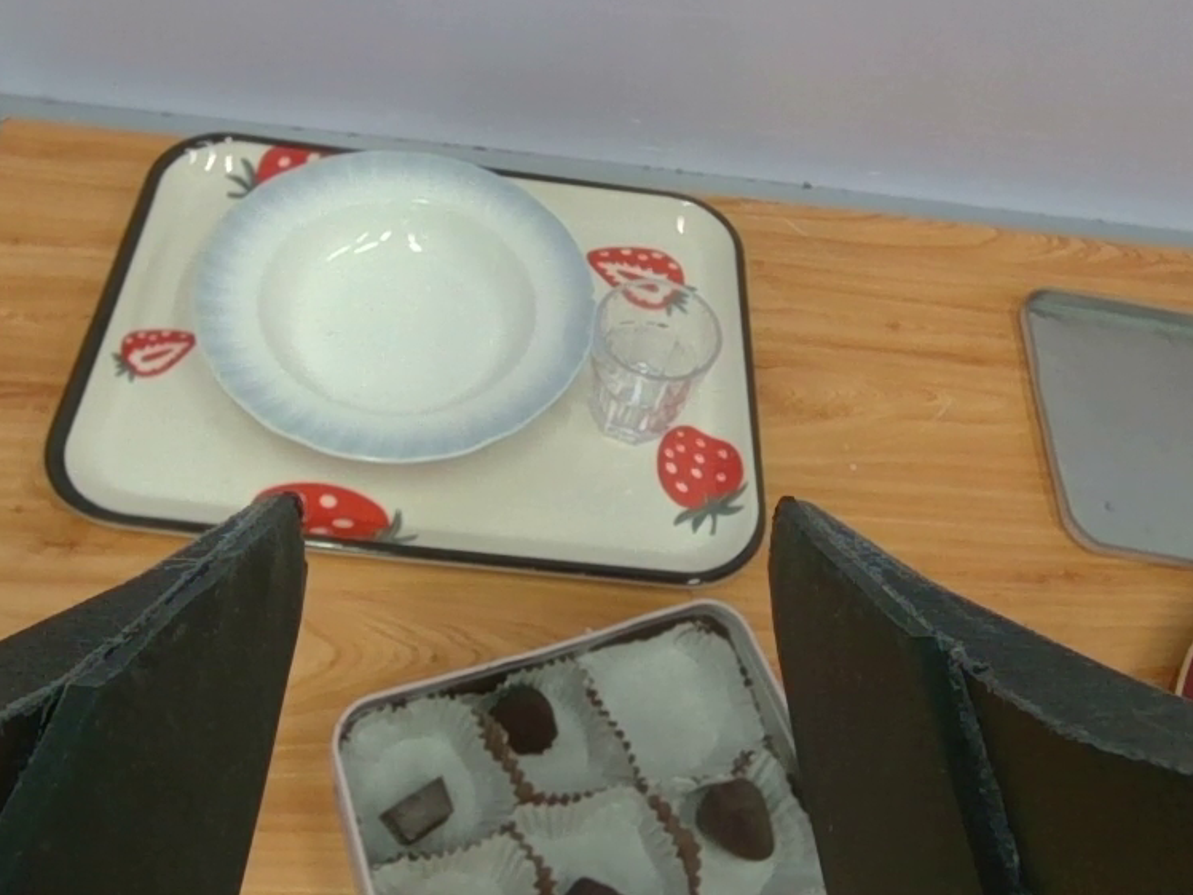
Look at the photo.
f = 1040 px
Which way, up or down in the image, would the strawberry tray @ (464, 496) have to slide to end up at the tin @ (346, 795)?
down
Would a finger opening of 20 inches be too small for the bowl @ (393, 305)? (Y/N)
N
Vertically in the image, from the bowl @ (393, 305) to the strawberry tray @ (464, 496): up or down?
down
Which lateral direction should the bowl @ (393, 305) be displaced in so that it is horizontally centred in the frame, the camera remaining stationary?
right
